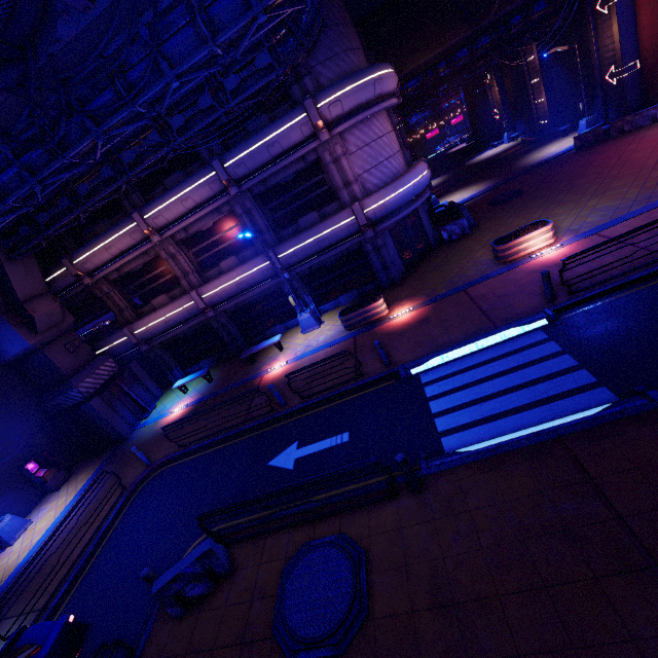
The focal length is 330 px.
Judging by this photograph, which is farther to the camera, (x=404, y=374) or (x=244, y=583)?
(x=404, y=374)

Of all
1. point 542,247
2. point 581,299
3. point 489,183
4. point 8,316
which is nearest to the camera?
point 581,299

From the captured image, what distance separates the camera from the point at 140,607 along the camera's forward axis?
27.8ft

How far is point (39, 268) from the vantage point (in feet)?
56.4

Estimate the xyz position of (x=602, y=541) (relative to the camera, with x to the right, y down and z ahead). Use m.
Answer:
(4.22, 3.27, 5.07)

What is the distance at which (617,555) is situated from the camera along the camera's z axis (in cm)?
486

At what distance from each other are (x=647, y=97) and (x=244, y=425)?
98.0 ft

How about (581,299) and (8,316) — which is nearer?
(581,299)

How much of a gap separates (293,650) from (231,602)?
205 centimetres

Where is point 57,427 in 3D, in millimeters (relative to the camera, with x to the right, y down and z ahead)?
(-14736, 5321, 17828)

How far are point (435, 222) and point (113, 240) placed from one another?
66.4 feet

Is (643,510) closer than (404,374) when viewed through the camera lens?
Yes

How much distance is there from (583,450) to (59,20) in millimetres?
13408

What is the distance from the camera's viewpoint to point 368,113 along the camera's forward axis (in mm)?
14594

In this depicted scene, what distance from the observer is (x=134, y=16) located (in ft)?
22.8

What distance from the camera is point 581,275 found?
32.4 feet

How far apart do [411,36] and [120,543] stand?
28.4 m

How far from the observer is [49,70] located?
966 cm

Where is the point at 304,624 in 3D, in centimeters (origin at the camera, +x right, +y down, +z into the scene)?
(-44, 539, 600)

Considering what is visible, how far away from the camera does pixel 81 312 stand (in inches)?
799

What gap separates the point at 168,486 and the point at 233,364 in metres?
8.02

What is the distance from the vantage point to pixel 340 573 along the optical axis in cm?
645

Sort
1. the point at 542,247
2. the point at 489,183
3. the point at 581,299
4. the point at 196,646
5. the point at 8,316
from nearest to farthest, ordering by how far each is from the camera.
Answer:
the point at 196,646
the point at 581,299
the point at 542,247
the point at 8,316
the point at 489,183
